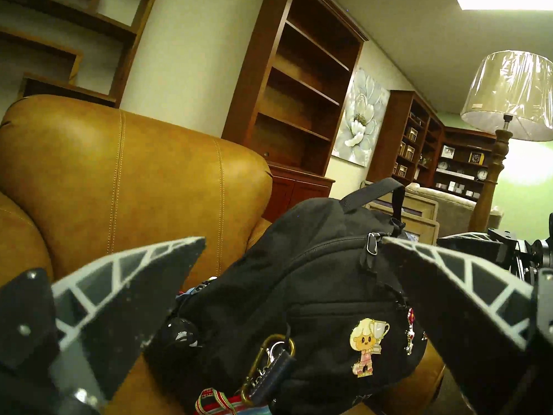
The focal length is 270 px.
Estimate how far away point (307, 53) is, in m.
2.20
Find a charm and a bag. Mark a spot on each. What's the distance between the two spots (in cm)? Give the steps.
Charm: pixel (365, 338), depth ~ 24.2 cm
Bag: pixel (313, 283), depth ~ 25.8 cm
Gap in the image plane ~ 7.0 cm
Depth gap = 25.8 - 24.2 = 1.6 cm
Straight-line distance = sqrt(gap in the image plane**2 + depth gap**2) = sqrt(7.0**2 + 1.6**2) = 7.2 cm
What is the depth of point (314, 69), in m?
2.40
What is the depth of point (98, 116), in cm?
62.3
